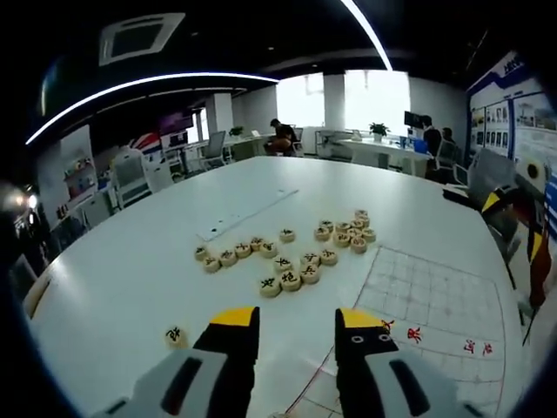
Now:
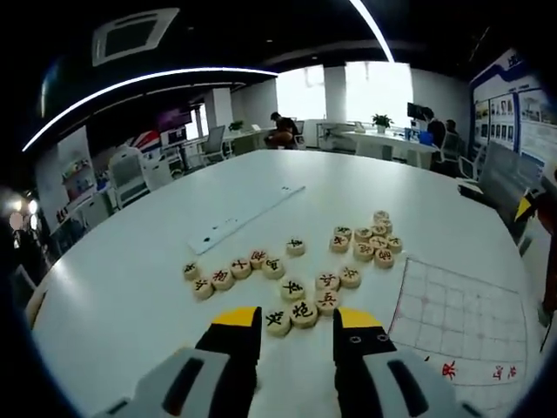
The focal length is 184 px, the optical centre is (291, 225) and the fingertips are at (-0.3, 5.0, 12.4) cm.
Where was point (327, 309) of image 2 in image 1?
[308, 277]
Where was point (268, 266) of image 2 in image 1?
[264, 247]
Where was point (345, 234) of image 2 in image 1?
[327, 226]
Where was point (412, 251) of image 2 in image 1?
[387, 241]
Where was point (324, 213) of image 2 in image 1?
[314, 211]
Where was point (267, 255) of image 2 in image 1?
[264, 240]
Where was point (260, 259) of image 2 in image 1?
[258, 242]
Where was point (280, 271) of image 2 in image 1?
[274, 251]
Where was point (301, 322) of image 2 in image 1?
[288, 285]
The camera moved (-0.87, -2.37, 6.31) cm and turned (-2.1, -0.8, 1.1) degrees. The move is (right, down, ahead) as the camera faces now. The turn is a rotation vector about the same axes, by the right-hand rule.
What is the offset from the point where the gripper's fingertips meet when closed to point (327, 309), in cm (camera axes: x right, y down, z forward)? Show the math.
In image 1: (308, 277)
Lens distortion: too large to triangulate
Depth by eye: about 15.9 cm
Right of the camera: about 3.4 cm
Down from the camera: about 8.0 cm
Offset = (right, down, depth) - fingertips = (3.4, 8.0, 15.9) - (-0.3, 5.0, 12.4) = (3.7, 3.0, 3.5) cm
Is that point where the fingertips would close? no
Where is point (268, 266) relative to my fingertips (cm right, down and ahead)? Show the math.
In image 1: (264, 247)
Lens distortion: small
Corrected for the turn = (264, 247) rotated by (2.1, 0.8, -1.1) degrees = (267, 241)
Parallax in y = 241 - 266 = -25 px
Pixels from centre = 241 - 225 = 16 px
Depth = (focal length * move down - pixels from centre * move ahead) / parallax = (184 * (-2.37) - 16 * 6.31) / (-25) = (-436.08 - 100.96) / (-25) = -537.04 / (-25) = 21.5 cm
Right of the camera: about -2.8 cm
Down from the camera: about 4.9 cm
Offset = (right, down, depth) - fingertips = (-2.8, 4.9, 21.5) - (-0.3, 5.0, 12.4) = (-2.5, -0.1, 9.1) cm
Is that point where the fingertips would close? no
